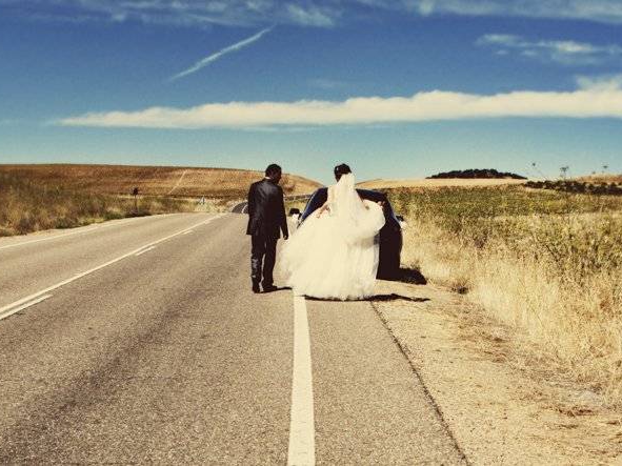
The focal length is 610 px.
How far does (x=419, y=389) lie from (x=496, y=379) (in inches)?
31.7

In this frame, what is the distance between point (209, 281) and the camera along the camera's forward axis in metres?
10.5

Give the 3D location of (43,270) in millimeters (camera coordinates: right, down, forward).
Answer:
(-5117, 726, 11539)

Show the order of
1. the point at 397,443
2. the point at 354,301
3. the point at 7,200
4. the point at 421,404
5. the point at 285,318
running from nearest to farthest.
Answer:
the point at 397,443, the point at 421,404, the point at 285,318, the point at 354,301, the point at 7,200

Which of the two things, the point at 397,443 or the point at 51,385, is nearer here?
the point at 397,443

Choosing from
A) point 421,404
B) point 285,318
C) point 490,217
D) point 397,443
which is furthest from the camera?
point 490,217

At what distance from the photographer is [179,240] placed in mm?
18648

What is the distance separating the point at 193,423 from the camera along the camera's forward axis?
405 centimetres

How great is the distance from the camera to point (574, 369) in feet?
17.7

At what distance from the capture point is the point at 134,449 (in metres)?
3.64

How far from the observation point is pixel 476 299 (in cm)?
904

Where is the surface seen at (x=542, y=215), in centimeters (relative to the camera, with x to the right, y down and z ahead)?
(401, -31, 1056)

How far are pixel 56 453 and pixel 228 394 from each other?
1361 mm

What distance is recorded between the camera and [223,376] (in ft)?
16.6

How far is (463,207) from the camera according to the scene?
61.6 feet

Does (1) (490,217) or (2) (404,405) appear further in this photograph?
(1) (490,217)

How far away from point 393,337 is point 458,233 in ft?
32.6

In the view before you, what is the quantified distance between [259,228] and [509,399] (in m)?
5.55

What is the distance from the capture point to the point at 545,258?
379 inches

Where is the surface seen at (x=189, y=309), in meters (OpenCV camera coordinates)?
(-1.59, 1.01, 7.96)

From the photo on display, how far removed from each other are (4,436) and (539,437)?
134 inches

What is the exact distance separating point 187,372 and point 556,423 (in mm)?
2900

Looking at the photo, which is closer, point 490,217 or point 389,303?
point 389,303
